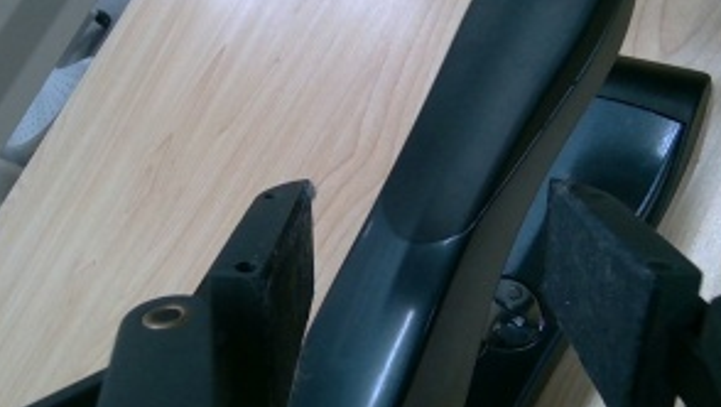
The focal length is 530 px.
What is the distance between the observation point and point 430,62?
0.263 meters

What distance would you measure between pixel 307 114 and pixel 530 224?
15.5 centimetres

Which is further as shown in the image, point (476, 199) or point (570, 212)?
point (476, 199)

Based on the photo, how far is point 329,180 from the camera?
0.892 ft

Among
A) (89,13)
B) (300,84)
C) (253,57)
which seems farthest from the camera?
(89,13)

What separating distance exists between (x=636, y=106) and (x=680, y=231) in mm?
45

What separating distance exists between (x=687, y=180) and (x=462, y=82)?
0.105m

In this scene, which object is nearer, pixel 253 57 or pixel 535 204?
pixel 535 204

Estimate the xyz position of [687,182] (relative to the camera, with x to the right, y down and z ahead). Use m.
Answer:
(0.112, -0.007, 0.178)

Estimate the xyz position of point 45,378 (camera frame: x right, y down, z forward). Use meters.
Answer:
(-0.202, 0.112, 0.348)

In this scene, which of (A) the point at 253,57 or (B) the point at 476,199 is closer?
(B) the point at 476,199

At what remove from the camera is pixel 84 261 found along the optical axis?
0.374 m

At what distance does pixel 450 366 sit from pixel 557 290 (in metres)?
0.037

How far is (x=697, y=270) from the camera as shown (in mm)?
67

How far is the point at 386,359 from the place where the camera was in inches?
4.40

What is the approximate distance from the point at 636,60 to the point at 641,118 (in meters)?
0.029

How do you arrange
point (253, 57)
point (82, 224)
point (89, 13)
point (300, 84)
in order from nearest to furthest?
1. point (300, 84)
2. point (253, 57)
3. point (82, 224)
4. point (89, 13)

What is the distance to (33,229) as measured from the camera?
43.4cm

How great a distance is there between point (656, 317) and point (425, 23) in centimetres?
23.3

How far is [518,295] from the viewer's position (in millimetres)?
180

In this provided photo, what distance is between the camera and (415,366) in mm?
112

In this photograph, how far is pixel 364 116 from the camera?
27.5cm

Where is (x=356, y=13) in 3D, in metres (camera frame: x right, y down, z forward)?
(-0.002, -0.111, 0.307)
